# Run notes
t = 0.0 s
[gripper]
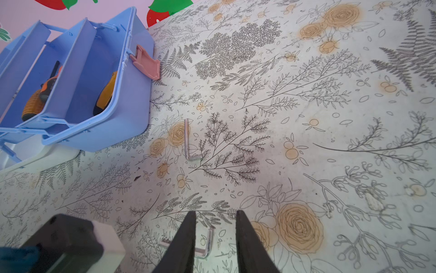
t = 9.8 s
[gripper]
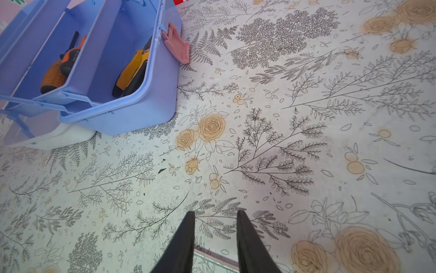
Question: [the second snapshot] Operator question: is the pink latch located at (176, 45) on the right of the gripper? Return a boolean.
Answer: false

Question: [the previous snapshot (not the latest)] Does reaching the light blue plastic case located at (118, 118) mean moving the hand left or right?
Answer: left

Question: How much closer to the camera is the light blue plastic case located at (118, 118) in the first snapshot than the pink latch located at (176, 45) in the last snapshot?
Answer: 51 millimeters

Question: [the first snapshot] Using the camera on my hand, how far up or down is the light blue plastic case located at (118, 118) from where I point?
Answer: up 7 millimeters

